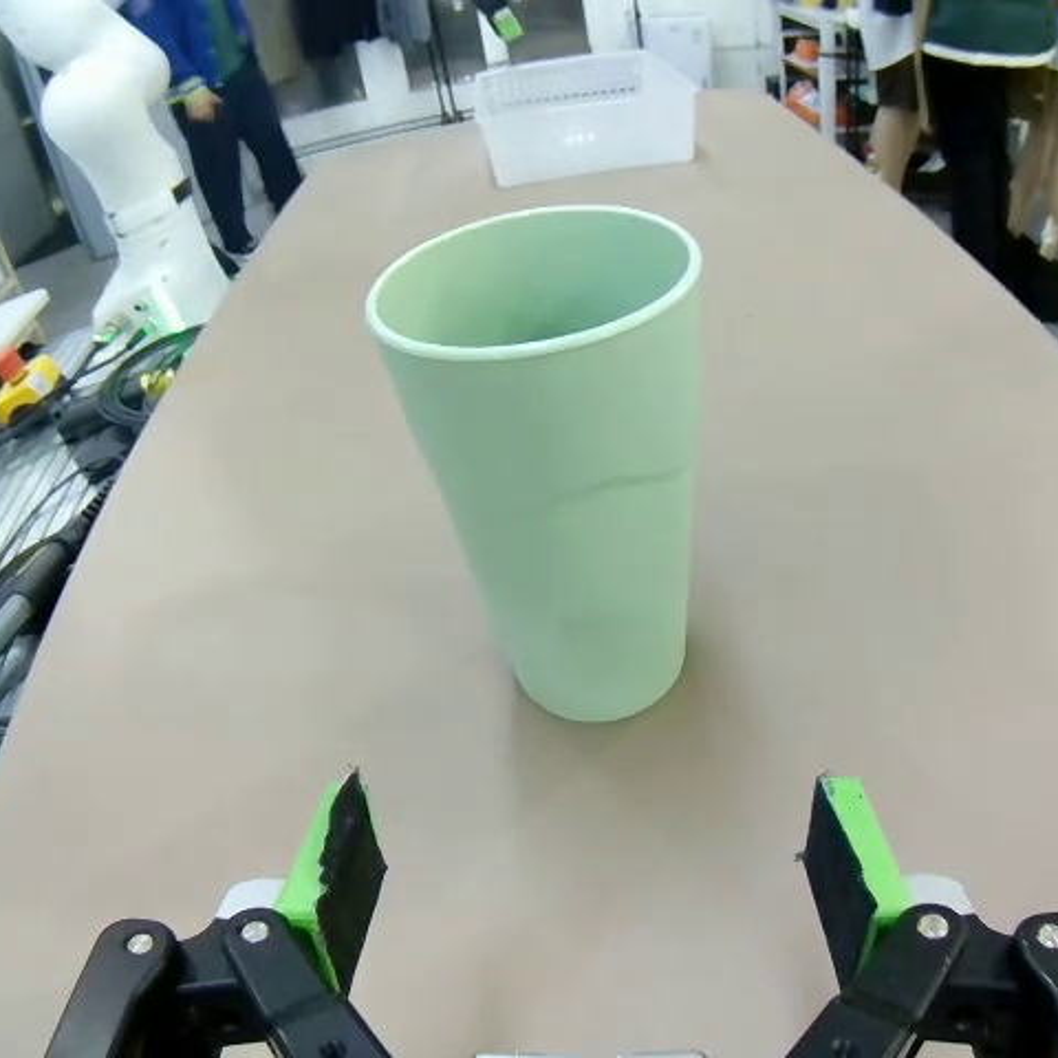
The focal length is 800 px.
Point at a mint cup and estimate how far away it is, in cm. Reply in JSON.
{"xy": [501, 375], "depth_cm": 17.3}
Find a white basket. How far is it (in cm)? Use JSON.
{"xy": [578, 115], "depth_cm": 66.2}
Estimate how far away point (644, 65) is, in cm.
80.0
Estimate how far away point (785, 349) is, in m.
0.446
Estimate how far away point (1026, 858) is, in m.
0.222
